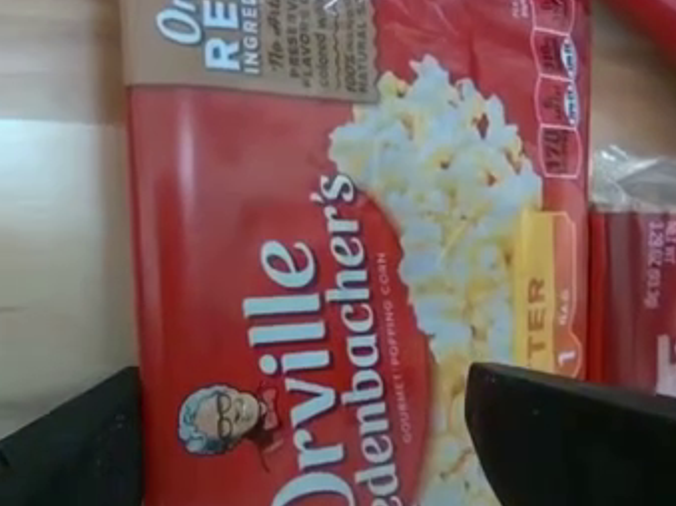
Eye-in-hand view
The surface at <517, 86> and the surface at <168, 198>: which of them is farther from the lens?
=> the surface at <517, 86>
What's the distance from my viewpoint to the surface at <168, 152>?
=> 106 millimetres
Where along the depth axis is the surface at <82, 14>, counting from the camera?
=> 99 millimetres
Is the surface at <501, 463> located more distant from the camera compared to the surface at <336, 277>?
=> no
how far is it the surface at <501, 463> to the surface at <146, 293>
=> 60 millimetres
